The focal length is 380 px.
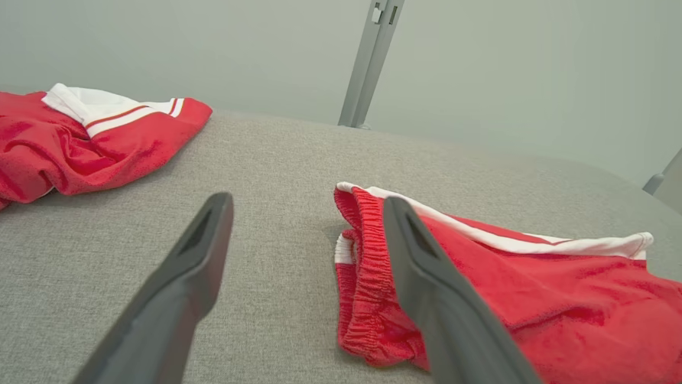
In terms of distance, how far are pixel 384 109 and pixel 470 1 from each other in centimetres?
26.0

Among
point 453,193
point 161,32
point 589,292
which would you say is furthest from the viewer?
point 161,32

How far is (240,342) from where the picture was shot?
20.9 centimetres

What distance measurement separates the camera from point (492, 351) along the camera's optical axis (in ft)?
0.215

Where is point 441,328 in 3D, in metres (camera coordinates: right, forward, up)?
(0.018, 0.072, -0.025)

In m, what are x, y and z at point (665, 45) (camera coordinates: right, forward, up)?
(0.729, 0.901, 0.331)

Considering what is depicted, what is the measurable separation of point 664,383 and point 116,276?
1.167ft

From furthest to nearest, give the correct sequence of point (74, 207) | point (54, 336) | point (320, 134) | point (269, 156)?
point (320, 134), point (269, 156), point (74, 207), point (54, 336)

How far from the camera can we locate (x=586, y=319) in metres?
0.270

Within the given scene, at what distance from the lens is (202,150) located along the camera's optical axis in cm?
34.9

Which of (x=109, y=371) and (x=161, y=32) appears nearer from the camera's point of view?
(x=109, y=371)

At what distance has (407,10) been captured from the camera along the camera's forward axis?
2.415 feet

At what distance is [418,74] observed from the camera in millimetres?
817

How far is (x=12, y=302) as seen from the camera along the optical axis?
0.596ft

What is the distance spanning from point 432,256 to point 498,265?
19.2cm

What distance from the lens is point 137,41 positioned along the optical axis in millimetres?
644

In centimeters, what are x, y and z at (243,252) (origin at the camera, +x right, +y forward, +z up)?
(-6.9, 25.8, -4.2)

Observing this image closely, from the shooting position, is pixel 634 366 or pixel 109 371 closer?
pixel 109 371

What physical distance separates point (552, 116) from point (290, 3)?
0.678 m

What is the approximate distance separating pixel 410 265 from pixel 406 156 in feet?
1.288

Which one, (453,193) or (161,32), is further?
(161,32)

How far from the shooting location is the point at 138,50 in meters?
0.651

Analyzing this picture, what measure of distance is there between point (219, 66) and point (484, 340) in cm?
73.8
